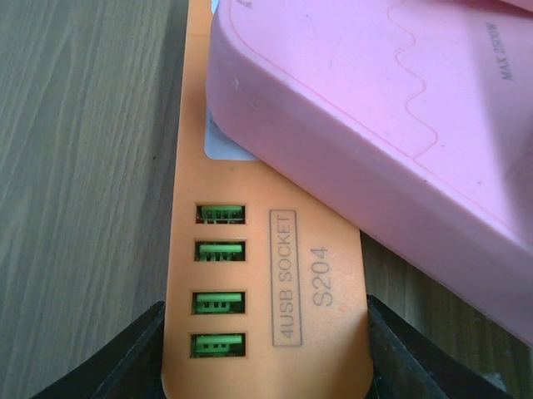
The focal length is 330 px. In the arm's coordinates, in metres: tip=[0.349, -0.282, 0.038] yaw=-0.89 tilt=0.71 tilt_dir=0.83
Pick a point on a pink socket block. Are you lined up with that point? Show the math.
Pink socket block: at (391, 107)
Going straight down, the gripper lands at: (267, 319)
Error right in the picture ≈ 0.032 m
Error up in the picture ≈ 0.045 m
Picture right, in the arm's axes = (cos(yaw), sin(yaw)) = (cos(-0.89), sin(-0.89)) = (0.629, -0.777)
Picture up, in the arm's axes = (-sin(yaw), cos(yaw)) = (0.777, 0.629)
Move = error right × picture right + error up × picture up = 0.032 × (0.629, -0.777) + 0.045 × (0.777, 0.629) = (0.055, 0.003) m
New position = tip + move = (0.349, -0.282) + (0.055, 0.003) = (0.404, -0.279) m
Distance to move = √(0.055² + 0.003²) = 0.055 m
Lined up (within 0.02 m)? 0.055 ≥ 0.02, so no
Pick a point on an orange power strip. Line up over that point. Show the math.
Orange power strip: at (265, 317)
Going straight down, the gripper lands at: (267, 319)
Error right in the picture ≈ 0.002 m
Error up in the picture ≈ 0.002 m
Picture right, in the arm's axes = (cos(yaw), sin(yaw)) = (cos(-0.89), sin(-0.89)) = (0.629, -0.777)
Picture up, in the arm's axes = (-sin(yaw), cos(yaw)) = (0.777, 0.629)
Move = error right × picture right + error up × picture up = 0.002 × (0.629, -0.777) + 0.002 × (0.777, 0.629) = (0.003, 0.000) m
New position = tip + move = (0.349, -0.282) + (0.003, 0.000) = (0.352, -0.282) m
Distance to move = √(0.003² + 0.000²) = 0.003 m
Lined up already (within 0.02 m)? 0.003 < 0.02, so yes
